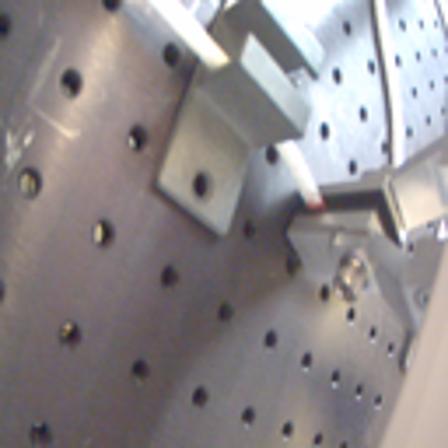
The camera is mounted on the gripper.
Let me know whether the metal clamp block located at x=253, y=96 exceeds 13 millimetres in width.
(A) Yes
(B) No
A
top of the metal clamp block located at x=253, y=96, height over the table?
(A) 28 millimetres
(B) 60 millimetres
A
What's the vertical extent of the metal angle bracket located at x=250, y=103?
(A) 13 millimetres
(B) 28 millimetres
B
